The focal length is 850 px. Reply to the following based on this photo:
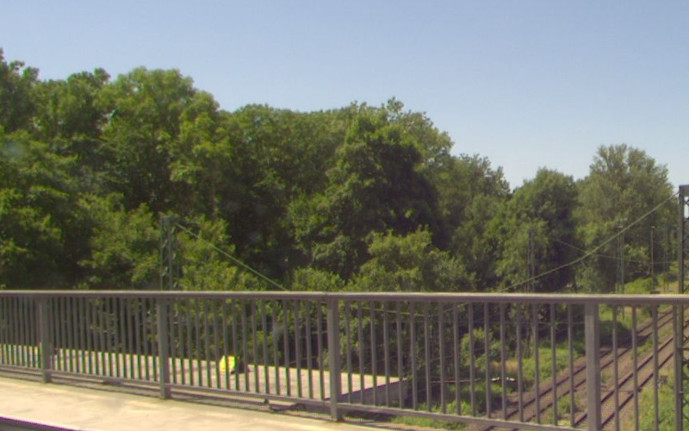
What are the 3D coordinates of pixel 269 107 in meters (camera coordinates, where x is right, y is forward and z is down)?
(-6.20, 79.32, -9.09)

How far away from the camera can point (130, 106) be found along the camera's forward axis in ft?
230

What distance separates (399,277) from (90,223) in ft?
60.8

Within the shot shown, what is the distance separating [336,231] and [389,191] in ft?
28.1

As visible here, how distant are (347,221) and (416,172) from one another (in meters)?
7.36

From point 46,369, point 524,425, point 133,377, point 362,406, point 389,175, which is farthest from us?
point 389,175

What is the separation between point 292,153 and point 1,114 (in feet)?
73.4

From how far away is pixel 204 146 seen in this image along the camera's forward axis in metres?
64.4

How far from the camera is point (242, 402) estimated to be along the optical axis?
8.01 meters

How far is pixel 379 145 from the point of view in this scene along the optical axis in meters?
71.7

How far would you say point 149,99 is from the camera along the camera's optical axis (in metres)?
69.1

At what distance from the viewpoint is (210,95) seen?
72.4 metres

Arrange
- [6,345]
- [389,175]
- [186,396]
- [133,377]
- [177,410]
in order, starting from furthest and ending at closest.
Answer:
1. [389,175]
2. [6,345]
3. [133,377]
4. [186,396]
5. [177,410]

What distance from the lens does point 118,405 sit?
8.40 metres

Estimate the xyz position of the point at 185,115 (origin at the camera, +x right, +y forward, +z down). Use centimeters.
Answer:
(-1117, 6715, -689)

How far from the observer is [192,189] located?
242 ft

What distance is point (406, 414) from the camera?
6176 millimetres

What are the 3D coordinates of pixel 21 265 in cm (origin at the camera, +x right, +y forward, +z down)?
(-1556, 4661, 250)

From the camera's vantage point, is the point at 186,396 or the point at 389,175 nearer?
the point at 186,396

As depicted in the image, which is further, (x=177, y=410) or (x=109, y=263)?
(x=109, y=263)

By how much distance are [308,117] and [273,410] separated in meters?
70.7

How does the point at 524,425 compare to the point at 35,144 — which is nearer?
the point at 524,425

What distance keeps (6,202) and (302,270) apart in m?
23.5
